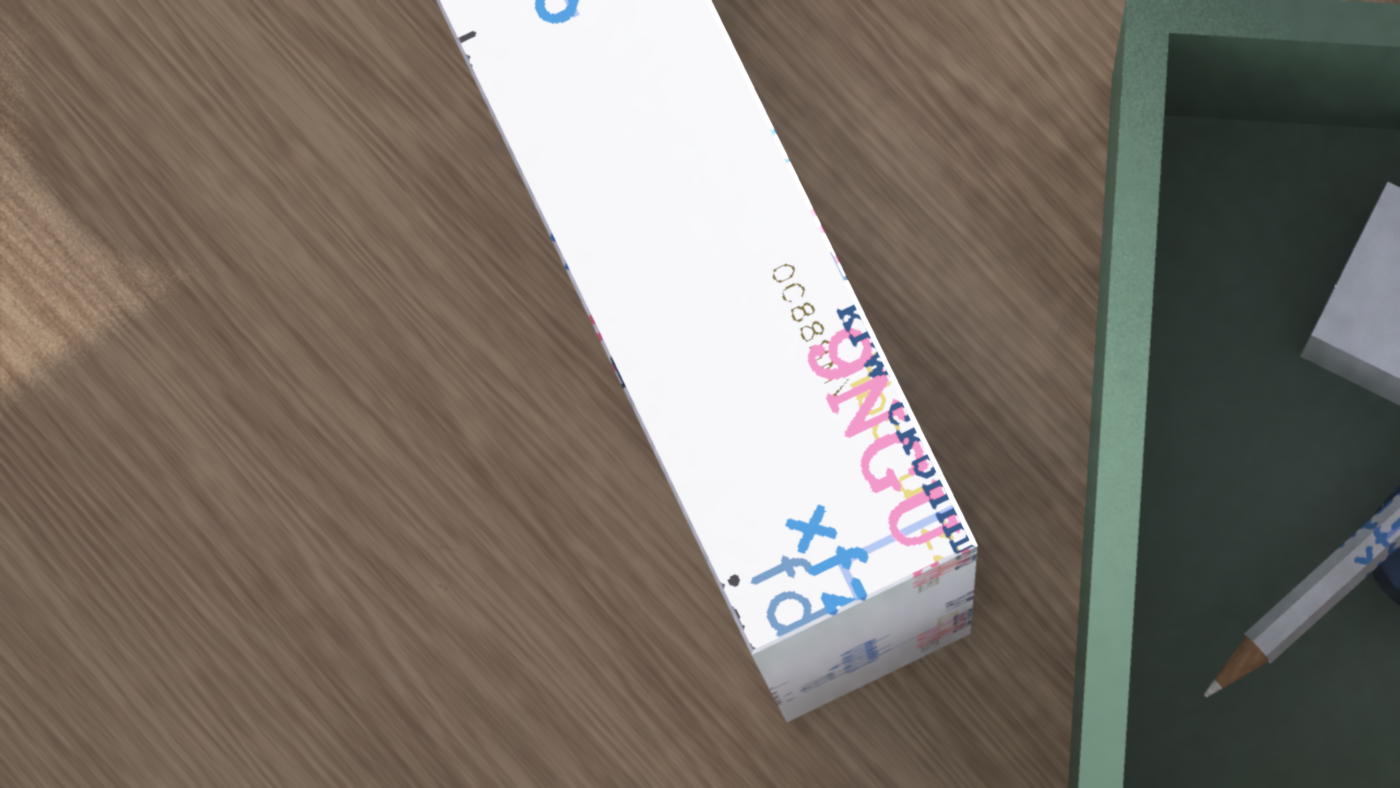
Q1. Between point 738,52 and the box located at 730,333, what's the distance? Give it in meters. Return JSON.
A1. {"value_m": 0.28}

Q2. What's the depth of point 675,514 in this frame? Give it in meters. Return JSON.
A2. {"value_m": 1.40}

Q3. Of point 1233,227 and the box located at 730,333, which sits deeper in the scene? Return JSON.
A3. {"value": "point 1233,227"}

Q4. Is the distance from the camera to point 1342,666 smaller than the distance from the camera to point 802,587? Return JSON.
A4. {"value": false}

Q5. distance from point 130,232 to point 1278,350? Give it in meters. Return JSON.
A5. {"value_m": 0.30}

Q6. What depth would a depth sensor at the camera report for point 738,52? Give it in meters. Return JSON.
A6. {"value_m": 1.41}

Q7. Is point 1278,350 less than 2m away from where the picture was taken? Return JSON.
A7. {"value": true}

